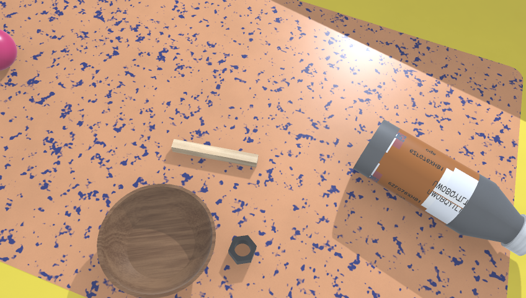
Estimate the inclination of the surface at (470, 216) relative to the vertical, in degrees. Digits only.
37
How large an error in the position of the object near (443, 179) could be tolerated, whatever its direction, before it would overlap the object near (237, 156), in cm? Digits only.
8.2
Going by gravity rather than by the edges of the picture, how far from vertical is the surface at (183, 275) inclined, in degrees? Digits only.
41
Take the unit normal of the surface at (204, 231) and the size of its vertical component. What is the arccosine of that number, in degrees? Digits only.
51
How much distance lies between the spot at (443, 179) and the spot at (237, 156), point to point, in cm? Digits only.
16.6
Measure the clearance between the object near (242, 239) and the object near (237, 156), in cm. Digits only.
6.4
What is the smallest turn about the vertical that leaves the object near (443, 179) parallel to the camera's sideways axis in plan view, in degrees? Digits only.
34
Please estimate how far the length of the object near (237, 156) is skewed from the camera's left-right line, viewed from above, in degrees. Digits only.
10
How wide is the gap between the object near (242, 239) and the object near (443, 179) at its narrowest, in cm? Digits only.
10.4
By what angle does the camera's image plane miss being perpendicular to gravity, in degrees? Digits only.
29
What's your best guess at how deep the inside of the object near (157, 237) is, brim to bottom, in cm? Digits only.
2.0
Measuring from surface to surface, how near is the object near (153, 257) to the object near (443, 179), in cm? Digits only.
12.4
